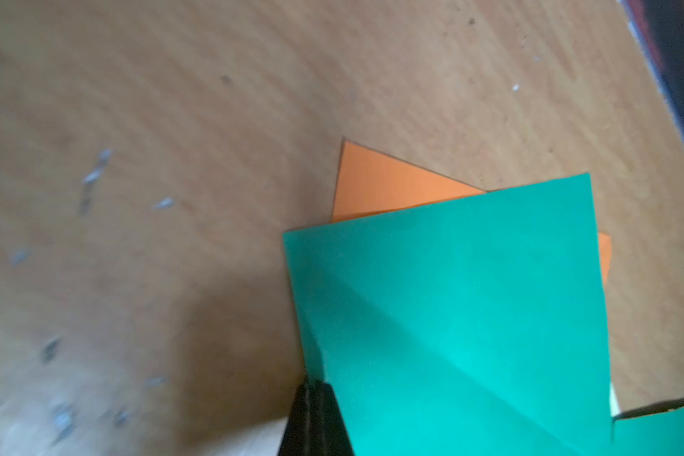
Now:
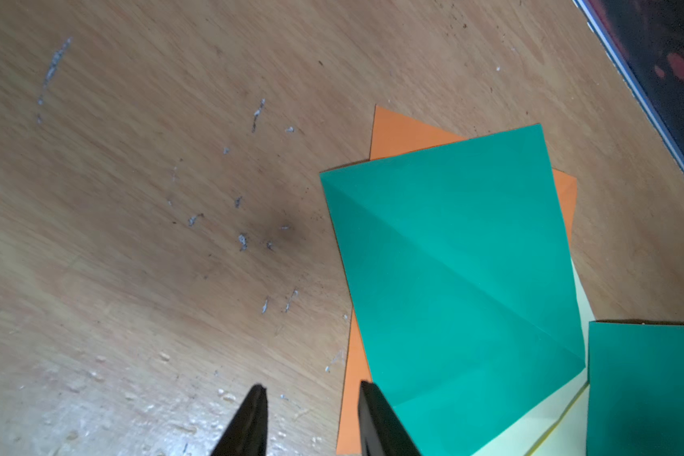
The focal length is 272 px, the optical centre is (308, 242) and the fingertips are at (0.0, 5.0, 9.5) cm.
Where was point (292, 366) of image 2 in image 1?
out of view
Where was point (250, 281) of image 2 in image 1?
out of view
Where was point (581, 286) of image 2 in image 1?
[612, 383]
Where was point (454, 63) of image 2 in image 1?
[454, 78]
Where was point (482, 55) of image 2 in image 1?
[494, 67]
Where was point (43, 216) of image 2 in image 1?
out of view
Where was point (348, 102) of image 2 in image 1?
[278, 148]
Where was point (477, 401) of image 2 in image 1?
out of view
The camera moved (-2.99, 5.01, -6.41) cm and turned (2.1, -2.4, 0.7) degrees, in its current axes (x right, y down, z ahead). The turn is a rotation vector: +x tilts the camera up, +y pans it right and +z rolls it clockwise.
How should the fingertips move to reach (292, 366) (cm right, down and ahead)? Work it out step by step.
Same point in image 1: out of view, so can't triangulate
Depth ≈ 14.6 cm
Right of the camera ≈ -0.9 cm
Down from the camera ≈ 6.2 cm
Offset = (right, down, depth) − fingertips = (-0.9, 6.2, 14.6) − (0.0, 5.0, 9.5) = (-0.9, 1.2, 5.1) cm
Between the fingers? no
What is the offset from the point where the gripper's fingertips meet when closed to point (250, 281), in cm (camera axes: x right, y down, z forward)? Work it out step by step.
Same point in image 1: out of view, so can't triangulate
Depth ≈ 14.0 cm
Right of the camera = (x − centre x) × depth ÷ focal length = (250 − 308) × 14.0 ÷ 272 = -3.0 cm
Down from the camera = (y − centre y) × depth ÷ focal length = (281 − 242) × 14.0 ÷ 272 = 2.0 cm
Offset = (right, down, depth) − fingertips = (-3.0, 2.0, 14.0) − (0.0, 5.0, 9.5) = (-3.0, -3.0, 4.5) cm
Between the fingers? no
